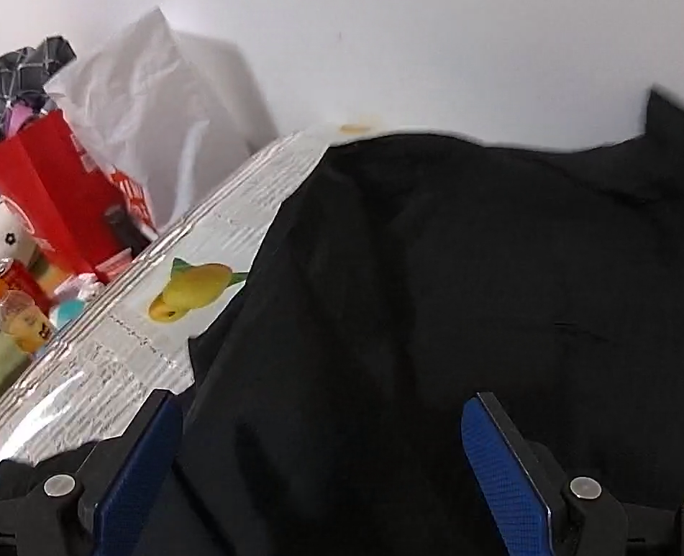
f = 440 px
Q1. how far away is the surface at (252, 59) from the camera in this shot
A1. Roughly 43.4 cm

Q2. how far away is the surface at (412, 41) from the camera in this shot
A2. Roughly 31.4 cm

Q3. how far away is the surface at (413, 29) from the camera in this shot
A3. Roughly 30.4 cm

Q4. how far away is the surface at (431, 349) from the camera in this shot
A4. Roughly 21.5 cm

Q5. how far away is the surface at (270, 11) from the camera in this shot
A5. Roughly 36.9 cm

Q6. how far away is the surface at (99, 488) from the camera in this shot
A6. Roughly 6.2 cm

